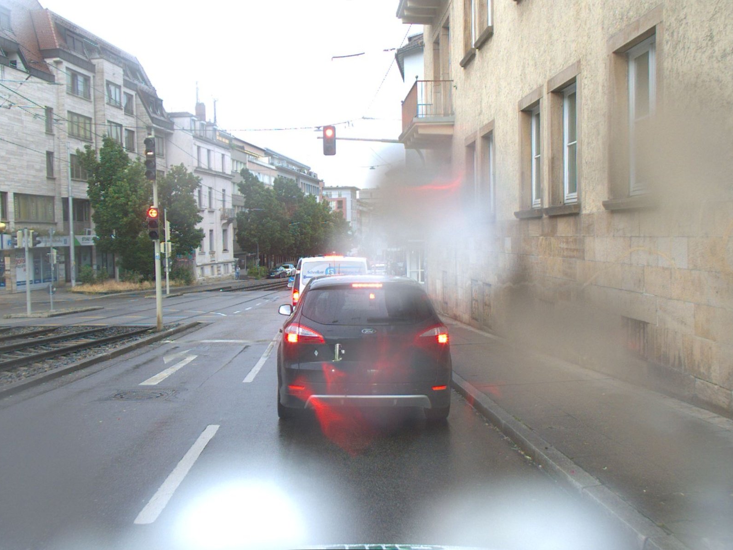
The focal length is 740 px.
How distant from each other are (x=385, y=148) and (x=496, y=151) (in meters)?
11.0

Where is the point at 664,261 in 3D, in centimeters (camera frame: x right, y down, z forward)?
(323, -15, 811)

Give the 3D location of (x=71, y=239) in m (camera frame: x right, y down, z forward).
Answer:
(-22.26, -2.56, 55.20)

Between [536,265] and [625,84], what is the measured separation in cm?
424

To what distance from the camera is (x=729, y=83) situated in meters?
6.73

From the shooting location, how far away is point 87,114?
58.7 meters

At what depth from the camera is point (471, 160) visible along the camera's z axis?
18.8m

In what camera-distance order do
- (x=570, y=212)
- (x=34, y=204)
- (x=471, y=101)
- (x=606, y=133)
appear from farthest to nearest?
(x=34, y=204), (x=471, y=101), (x=570, y=212), (x=606, y=133)

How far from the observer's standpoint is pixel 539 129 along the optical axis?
1336 cm

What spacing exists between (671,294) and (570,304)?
10.7 ft

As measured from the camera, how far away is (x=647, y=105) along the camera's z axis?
364 inches

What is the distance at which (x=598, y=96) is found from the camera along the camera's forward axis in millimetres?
9889

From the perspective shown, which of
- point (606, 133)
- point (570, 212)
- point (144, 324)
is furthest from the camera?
point (144, 324)

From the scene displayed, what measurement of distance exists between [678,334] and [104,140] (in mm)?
59183

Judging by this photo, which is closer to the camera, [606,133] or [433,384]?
[433,384]

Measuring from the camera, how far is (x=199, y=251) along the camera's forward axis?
73986 mm

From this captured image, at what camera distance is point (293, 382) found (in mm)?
7037

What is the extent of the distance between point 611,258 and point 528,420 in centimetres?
341

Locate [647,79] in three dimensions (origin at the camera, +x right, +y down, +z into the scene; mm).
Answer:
(3475, -2299, 9250)

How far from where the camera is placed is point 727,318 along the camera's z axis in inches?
271

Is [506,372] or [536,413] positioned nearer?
[536,413]

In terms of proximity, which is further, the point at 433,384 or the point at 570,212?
the point at 570,212

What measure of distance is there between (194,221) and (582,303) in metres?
57.8
